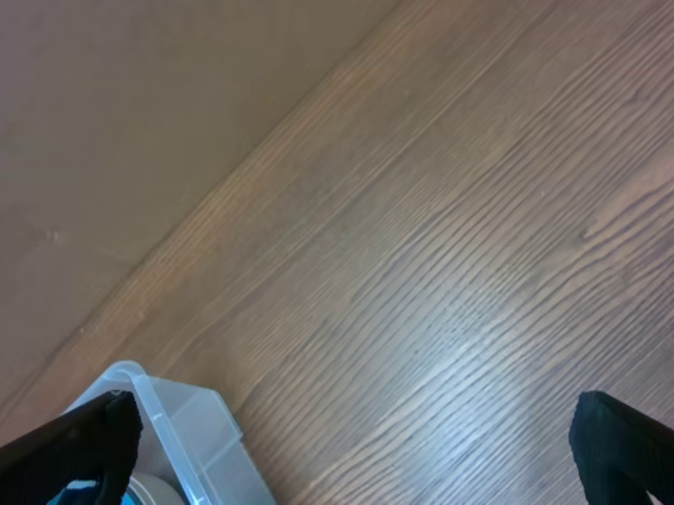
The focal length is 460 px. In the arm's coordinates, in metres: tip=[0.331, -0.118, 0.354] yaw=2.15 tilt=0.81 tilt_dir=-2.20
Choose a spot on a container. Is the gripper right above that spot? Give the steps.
Container: pixel (191, 453)
Where the gripper would land: (487, 403)
Gap right in the picture ~ -0.237 m
Gap up in the picture ~ -0.042 m
Picture right, in the arm's axes = (cos(yaw), sin(yaw)) = (cos(2.15), sin(2.15)) = (-0.547, 0.837)
Picture up, in the arm's axes = (-sin(yaw), cos(yaw)) = (-0.837, -0.547)
Move = gap right * picture right + gap up * picture up = -0.237 * (-0.547, 0.837) + (-0.042) * (-0.837, -0.547) = (0.165, -0.175) m
Goal = tip + move = (0.331, -0.118) + (0.165, -0.175) = (0.496, -0.293) m
Distance to move = sqrt(0.165**2 + (-0.175)**2) = 0.241 m
Lined up (within 0.02 m)? 0.241 >= 0.02, so no
